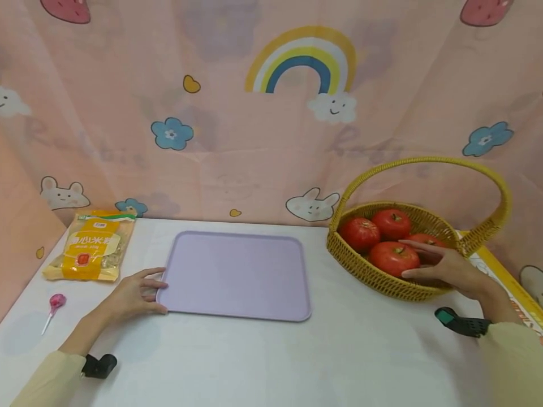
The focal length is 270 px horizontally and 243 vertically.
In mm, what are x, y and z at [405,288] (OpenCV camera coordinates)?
(242, 175, 553)

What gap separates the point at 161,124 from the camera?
1.691 feet

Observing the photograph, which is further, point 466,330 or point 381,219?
point 381,219

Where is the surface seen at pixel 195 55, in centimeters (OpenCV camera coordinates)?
(-12.6, -27.1, 43.5)

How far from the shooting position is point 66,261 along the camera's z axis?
51.5cm

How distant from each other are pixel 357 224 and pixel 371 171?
170 millimetres

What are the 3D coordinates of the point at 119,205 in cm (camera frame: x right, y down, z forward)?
(-39.6, 0.5, 66.3)

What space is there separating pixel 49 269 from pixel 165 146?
0.376 m

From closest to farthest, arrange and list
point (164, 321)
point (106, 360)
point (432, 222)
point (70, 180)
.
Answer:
1. point (106, 360)
2. point (164, 321)
3. point (70, 180)
4. point (432, 222)

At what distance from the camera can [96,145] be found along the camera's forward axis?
1.755ft

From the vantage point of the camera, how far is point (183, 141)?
545mm

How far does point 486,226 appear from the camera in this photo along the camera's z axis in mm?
571

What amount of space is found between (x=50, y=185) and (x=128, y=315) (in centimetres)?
40.7

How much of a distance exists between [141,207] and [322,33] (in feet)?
1.860

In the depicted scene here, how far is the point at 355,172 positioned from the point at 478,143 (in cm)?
22.6

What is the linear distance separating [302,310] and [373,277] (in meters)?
0.156

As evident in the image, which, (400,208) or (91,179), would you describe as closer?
(91,179)

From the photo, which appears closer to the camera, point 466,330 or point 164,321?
point 466,330

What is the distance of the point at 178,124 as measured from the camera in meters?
0.519

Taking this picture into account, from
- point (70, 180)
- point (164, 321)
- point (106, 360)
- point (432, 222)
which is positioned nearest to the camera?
point (106, 360)

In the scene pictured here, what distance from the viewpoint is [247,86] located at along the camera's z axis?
0.485 m

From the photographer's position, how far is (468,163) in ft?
1.544

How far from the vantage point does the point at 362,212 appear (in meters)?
0.704
